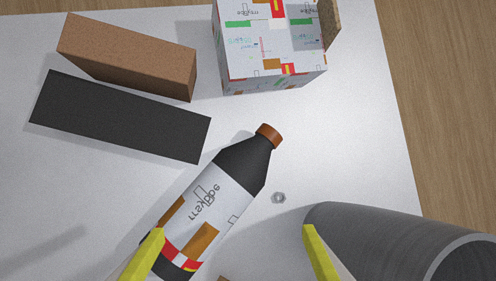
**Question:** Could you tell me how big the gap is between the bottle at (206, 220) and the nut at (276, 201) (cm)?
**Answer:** 3.3

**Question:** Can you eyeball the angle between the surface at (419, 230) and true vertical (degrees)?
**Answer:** 0

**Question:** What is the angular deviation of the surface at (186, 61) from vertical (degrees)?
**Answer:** 90

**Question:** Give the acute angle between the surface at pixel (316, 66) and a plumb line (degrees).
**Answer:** 90

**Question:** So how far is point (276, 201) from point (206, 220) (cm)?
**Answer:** 10.1

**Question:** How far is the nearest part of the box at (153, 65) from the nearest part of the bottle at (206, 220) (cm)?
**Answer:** 6.4

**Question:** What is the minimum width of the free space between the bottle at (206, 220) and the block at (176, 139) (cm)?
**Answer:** 0.7

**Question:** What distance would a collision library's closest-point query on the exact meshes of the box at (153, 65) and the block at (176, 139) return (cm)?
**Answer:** 0.8

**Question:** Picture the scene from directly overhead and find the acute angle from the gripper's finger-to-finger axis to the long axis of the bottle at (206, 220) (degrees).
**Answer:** 48

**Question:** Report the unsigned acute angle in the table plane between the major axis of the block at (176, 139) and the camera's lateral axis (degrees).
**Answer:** 15

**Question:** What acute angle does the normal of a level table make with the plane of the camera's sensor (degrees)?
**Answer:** 77

